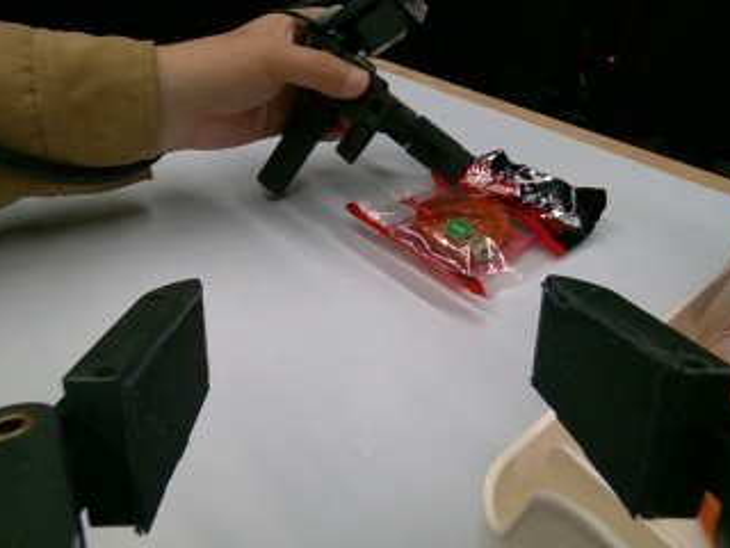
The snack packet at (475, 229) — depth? roughly 12.5 in
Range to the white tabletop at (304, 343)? roughly 10.3 in
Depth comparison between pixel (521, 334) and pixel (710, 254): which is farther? pixel (710, 254)
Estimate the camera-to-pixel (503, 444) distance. roughly 8.7 in
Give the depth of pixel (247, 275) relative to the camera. roughly 12.0 in
